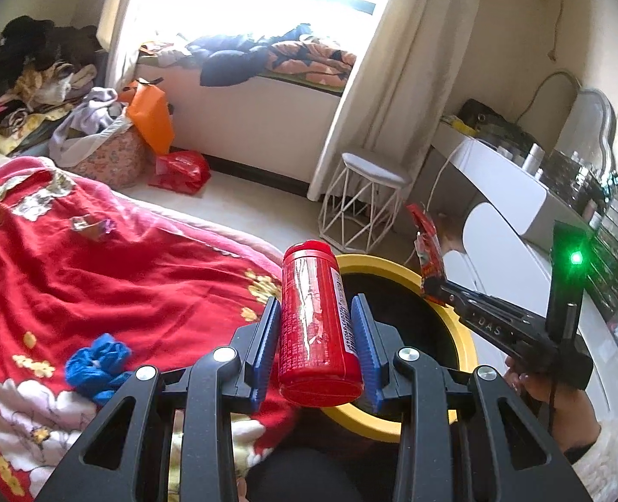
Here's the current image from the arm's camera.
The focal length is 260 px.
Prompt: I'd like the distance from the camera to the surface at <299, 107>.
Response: 50.0 inches

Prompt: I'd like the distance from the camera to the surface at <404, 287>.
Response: 15.8 inches

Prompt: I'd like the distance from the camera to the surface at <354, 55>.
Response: 42.5 inches

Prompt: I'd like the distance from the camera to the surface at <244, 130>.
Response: 54.8 inches

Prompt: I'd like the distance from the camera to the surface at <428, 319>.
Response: 15.1 inches

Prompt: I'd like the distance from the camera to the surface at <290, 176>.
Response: 60.6 inches

